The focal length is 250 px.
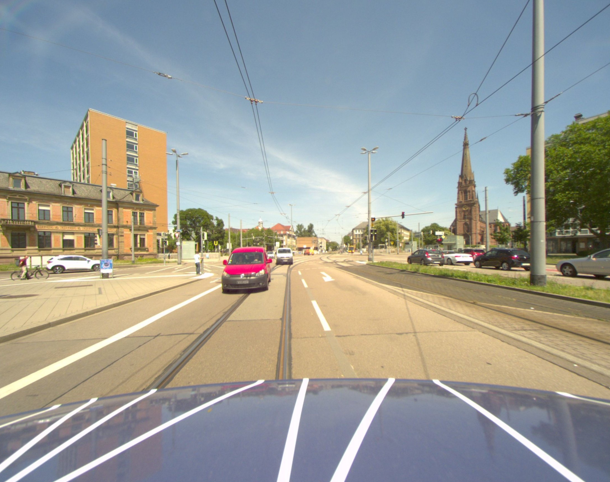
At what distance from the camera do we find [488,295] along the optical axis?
27.5 ft

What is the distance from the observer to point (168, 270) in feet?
80.3

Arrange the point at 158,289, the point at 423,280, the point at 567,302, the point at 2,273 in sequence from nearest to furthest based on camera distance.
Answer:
the point at 567,302 < the point at 158,289 < the point at 423,280 < the point at 2,273

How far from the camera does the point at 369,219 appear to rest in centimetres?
3118

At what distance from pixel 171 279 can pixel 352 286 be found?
11357 millimetres

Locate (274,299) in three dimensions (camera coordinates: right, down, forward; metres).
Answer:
(-1.04, 2.05, 8.77)

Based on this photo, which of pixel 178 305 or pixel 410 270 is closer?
pixel 178 305

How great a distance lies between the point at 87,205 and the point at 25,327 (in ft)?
159

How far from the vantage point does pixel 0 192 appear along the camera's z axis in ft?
119

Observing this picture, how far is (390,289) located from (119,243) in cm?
5105

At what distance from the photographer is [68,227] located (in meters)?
41.1

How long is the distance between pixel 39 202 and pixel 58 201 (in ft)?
6.73

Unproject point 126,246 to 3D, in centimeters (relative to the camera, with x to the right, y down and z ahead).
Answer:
(-3226, 105, 4605)

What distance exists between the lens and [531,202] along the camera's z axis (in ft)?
28.7

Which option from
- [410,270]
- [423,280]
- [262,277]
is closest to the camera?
[262,277]

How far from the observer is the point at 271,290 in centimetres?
1080

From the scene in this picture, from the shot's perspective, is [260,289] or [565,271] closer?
[260,289]

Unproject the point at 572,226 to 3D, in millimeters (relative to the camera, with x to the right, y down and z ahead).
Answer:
(50740, -2612, 47904)

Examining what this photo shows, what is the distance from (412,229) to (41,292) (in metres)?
74.9

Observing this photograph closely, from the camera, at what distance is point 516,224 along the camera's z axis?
44.9 m

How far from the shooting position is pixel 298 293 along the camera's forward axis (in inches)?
387

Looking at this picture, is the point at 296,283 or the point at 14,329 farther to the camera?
the point at 296,283

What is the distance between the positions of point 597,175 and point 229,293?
4262cm
